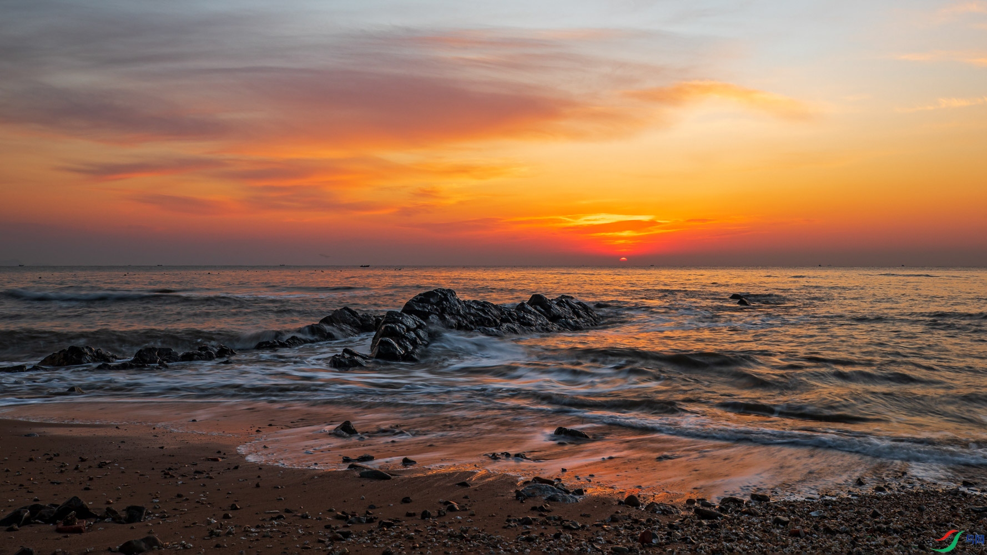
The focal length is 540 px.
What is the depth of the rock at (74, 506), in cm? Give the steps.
Edge pixels: (51, 519), (96, 515)
Physical span ≈ 33.3 cm
Span in the image = √((96 - 51)² + (519 - 515)²) = 45 px
Distance = focal length · physical span / span in the image = 540 · 33.3 / 45 = 399.6 cm
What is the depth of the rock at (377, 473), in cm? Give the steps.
Edge pixels: (359, 472), (391, 476)
Physical span ≈ 30.1 cm
Span in the image = √((391 - 359)² + (476 - 472)²) = 32 px
Distance = focal length · physical span / span in the image = 540 · 30.1 / 32 = 507.9 cm
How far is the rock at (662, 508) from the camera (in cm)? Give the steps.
Edge pixels: (645, 506), (680, 512)
Physical span ≈ 28.4 cm
Span in the image = √((680 - 645)² + (512 - 506)²) = 36 px
Distance = focal length · physical span / span in the image = 540 · 28.4 / 36 = 426.0 cm
